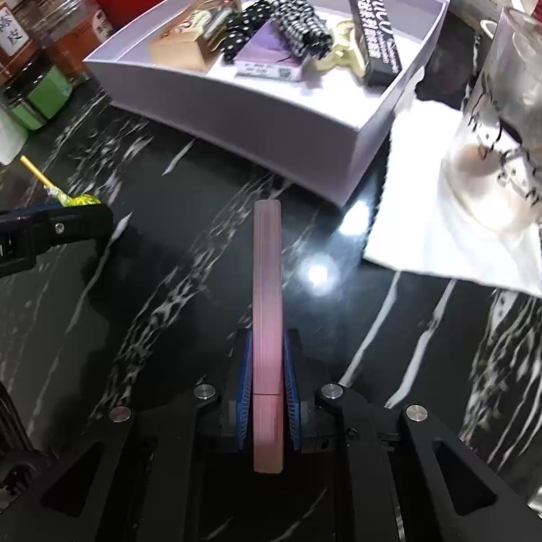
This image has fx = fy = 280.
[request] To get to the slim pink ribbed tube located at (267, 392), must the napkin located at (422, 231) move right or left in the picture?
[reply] left
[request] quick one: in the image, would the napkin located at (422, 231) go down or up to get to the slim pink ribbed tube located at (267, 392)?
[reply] down
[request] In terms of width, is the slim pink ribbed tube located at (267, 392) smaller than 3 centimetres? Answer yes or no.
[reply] yes
